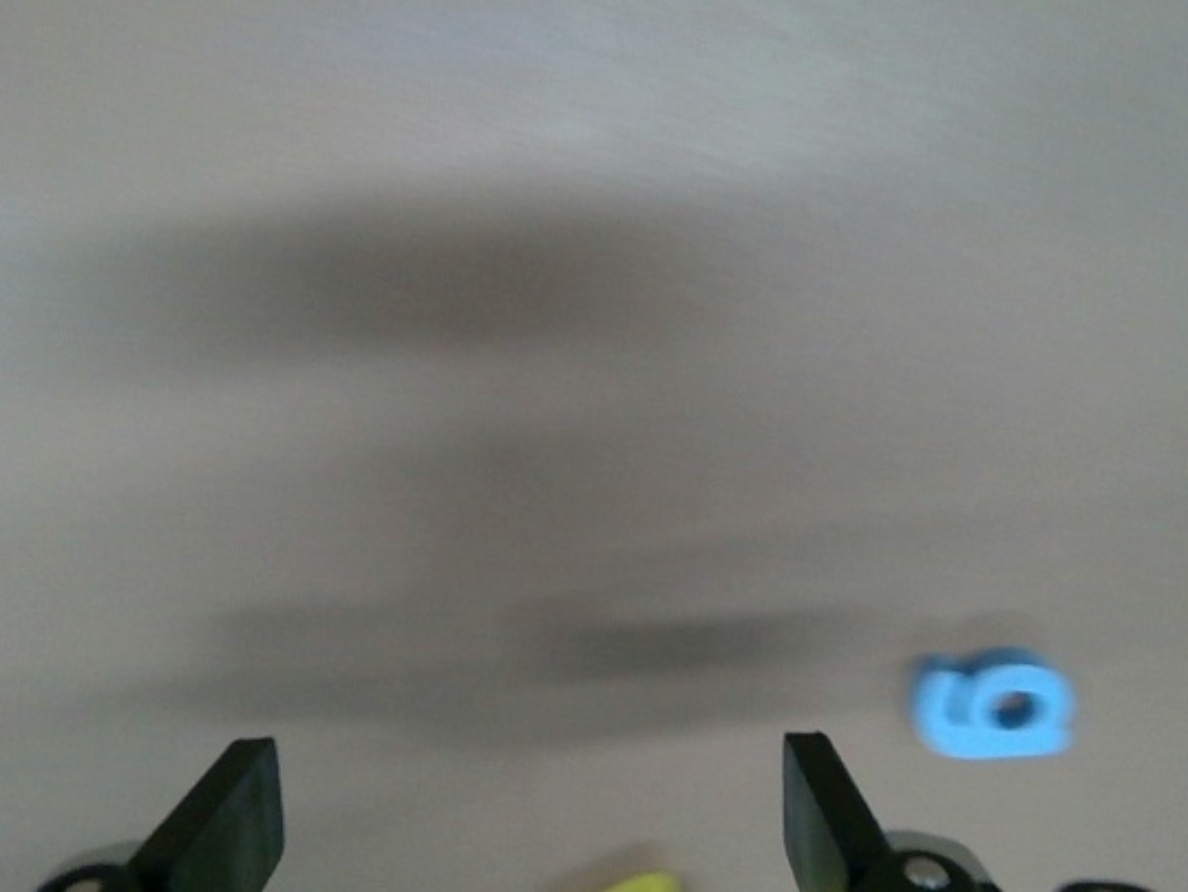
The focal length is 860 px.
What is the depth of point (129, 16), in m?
0.162
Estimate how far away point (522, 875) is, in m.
0.221
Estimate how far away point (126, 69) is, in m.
0.165
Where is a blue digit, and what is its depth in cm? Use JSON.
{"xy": [994, 705], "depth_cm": 20.5}
